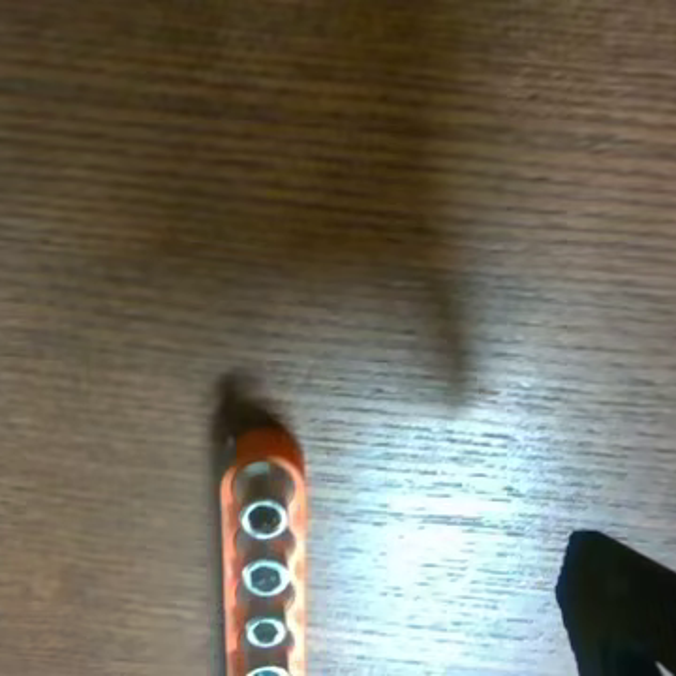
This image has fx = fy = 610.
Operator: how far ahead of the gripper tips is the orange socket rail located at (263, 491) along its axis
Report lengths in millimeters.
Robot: Around 16 mm
